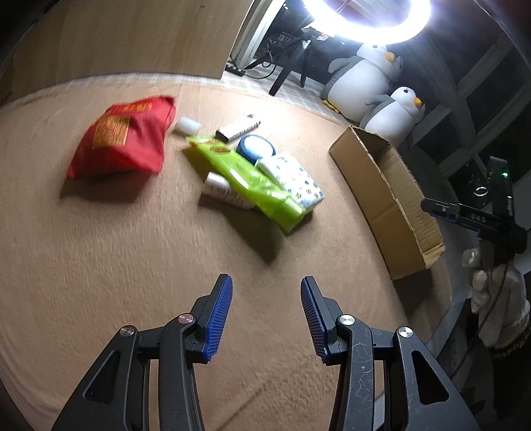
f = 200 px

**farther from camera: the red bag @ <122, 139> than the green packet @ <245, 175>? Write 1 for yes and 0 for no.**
0

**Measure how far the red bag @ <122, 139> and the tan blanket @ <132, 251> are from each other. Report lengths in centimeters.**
10.7 cm

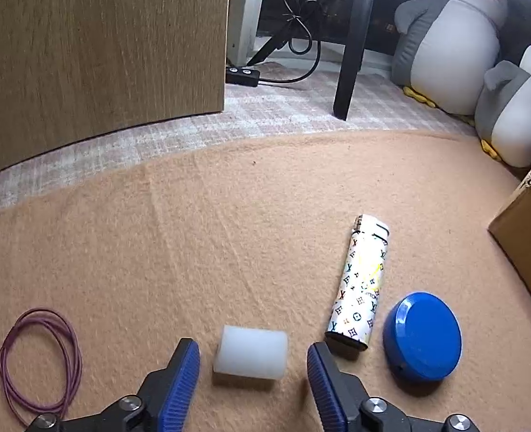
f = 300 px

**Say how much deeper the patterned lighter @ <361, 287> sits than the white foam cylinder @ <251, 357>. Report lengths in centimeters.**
3.5 cm

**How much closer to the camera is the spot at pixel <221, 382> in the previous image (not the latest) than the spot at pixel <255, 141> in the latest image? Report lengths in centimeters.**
10.5 cm

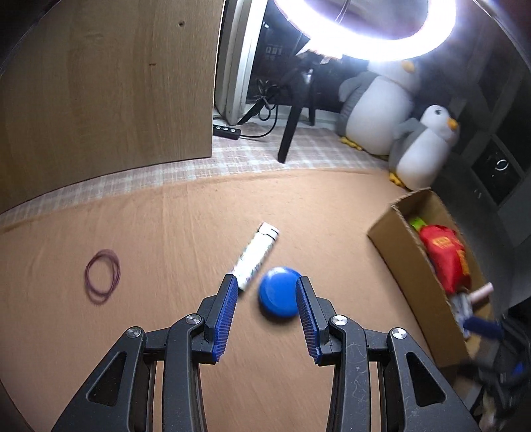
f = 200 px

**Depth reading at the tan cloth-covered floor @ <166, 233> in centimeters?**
22.9 cm

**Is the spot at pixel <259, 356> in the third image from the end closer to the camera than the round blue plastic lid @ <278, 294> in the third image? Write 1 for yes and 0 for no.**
1

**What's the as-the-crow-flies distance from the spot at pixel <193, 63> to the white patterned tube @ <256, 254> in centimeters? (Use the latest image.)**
26.1 cm

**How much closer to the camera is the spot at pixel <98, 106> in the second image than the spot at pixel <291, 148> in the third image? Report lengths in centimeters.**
17.8 cm

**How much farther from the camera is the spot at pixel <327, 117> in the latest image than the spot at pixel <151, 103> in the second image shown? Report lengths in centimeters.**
25.7 cm

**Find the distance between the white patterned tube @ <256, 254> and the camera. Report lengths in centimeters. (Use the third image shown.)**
22.7 cm

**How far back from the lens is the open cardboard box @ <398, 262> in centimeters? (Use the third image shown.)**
24.2 cm

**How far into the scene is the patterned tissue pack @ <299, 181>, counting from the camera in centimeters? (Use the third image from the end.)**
23.8 cm

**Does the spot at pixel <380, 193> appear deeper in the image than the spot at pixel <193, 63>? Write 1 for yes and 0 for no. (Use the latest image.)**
1

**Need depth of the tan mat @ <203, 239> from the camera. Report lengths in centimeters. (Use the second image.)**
16.8 cm

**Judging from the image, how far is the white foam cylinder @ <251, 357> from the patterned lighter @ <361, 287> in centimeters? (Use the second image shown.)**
7.2 cm

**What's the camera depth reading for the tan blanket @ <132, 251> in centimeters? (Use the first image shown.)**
15.4 cm

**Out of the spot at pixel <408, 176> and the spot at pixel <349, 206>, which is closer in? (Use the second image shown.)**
The spot at pixel <349, 206>

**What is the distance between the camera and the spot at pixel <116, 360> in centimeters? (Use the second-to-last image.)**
11.5 cm

